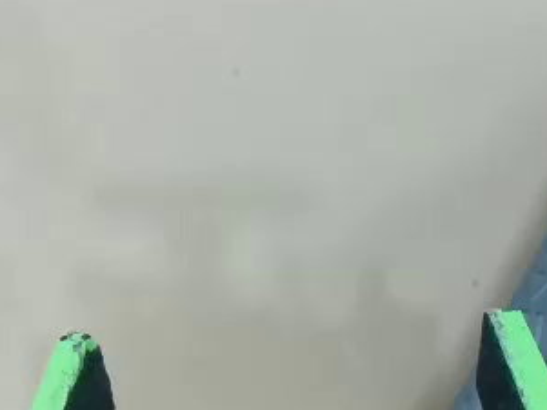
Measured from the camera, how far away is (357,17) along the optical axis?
25.9cm

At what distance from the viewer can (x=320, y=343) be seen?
0.815 feet

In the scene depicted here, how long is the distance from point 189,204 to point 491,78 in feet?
0.441

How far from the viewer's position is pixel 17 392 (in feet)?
0.767

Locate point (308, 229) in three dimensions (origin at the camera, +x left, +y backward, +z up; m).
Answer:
(-0.013, -0.251, -0.009)

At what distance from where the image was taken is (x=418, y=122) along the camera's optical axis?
0.259m

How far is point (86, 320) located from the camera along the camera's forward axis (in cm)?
23.9

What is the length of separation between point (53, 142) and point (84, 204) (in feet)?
0.086

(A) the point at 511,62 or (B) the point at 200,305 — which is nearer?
(B) the point at 200,305

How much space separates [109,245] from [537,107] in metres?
0.184

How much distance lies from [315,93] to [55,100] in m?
0.100

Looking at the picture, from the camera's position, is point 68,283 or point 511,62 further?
point 511,62

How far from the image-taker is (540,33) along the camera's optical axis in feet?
0.884

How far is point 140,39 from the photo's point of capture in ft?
0.809

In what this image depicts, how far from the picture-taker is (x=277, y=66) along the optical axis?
253mm

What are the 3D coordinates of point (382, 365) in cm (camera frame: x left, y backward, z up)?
(-4.2, -25.1, -6.3)

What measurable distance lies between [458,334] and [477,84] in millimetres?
103

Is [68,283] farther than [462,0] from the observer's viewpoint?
No

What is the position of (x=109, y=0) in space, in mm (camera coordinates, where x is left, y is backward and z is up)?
(64, -246, 79)

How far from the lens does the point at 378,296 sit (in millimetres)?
252

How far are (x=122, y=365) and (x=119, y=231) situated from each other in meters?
0.050
